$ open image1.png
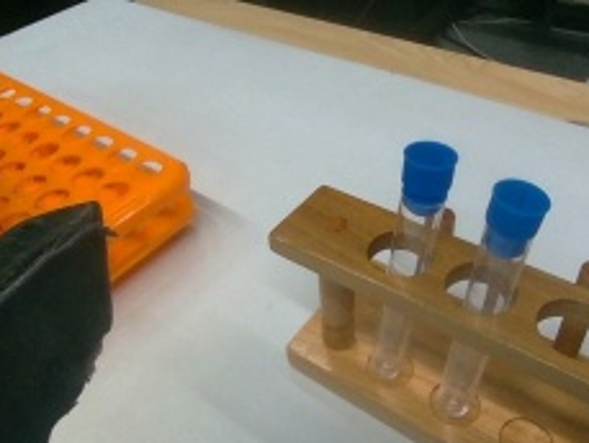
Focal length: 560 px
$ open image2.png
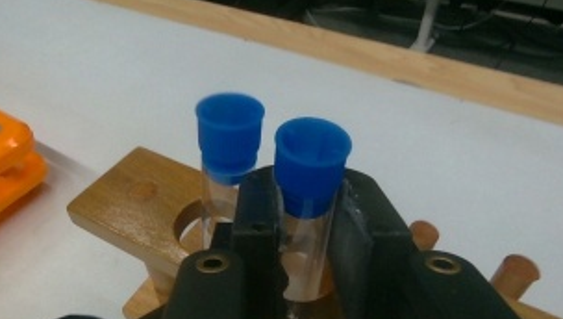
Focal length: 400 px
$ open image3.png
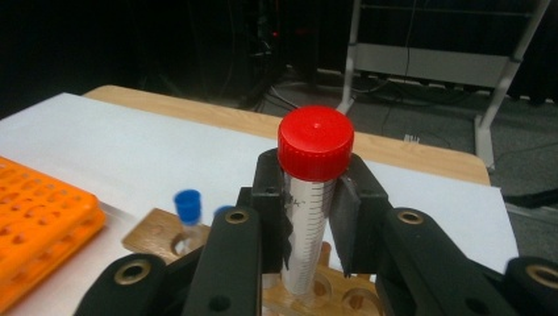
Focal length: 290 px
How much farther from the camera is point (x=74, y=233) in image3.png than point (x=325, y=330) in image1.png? 37 millimetres.
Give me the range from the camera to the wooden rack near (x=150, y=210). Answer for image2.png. 124 millimetres.
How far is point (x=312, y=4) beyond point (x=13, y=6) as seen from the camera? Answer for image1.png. 466 millimetres.
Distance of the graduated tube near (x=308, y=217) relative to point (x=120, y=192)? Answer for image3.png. 350 millimetres.
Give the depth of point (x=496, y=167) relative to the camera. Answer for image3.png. 1307 millimetres.
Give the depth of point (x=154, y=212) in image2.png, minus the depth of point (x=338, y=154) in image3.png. 56 millimetres.
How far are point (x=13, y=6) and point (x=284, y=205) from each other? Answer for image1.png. 1121 millimetres.
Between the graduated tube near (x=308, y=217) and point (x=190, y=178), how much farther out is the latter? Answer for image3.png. 297 millimetres.
